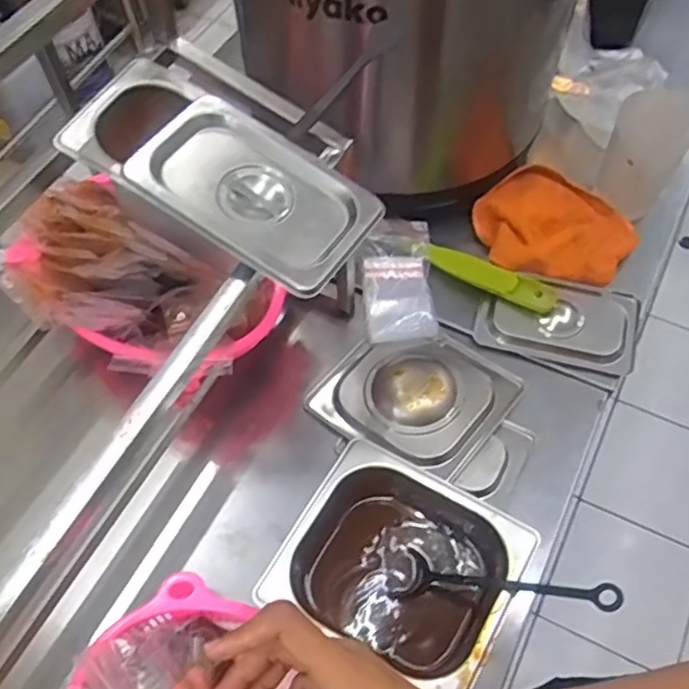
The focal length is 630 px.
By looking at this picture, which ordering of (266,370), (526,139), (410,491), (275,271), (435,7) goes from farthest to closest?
(526,139)
(266,370)
(435,7)
(410,491)
(275,271)

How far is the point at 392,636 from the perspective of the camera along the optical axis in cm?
49.7

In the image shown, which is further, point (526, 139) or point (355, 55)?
point (526, 139)

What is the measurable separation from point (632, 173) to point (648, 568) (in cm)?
97.2

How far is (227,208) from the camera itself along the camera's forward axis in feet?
1.585

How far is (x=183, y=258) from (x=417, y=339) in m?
0.260

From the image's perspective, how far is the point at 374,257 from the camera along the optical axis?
73.0cm

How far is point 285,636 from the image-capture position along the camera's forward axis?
1.079ft

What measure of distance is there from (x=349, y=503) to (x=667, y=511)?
138.4 centimetres

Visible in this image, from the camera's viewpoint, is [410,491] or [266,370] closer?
[410,491]

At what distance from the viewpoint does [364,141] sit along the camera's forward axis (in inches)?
30.41

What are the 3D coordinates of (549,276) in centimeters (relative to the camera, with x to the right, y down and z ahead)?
(22.9, -7.4, 71.6)

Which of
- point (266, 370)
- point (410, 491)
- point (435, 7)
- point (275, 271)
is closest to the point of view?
point (275, 271)

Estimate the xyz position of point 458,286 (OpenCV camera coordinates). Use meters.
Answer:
(0.130, -0.064, 0.734)

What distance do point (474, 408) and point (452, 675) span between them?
272 mm

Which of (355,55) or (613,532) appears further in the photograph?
(613,532)

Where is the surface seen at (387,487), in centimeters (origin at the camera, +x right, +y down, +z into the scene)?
(3.6, 12.2, 52.7)

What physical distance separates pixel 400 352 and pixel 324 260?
24.9 centimetres

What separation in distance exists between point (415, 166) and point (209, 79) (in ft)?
0.997

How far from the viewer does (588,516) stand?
4.512 ft

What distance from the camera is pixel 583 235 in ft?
2.426

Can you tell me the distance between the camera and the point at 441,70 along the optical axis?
70.2cm

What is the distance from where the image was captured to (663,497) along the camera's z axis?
5.209 ft
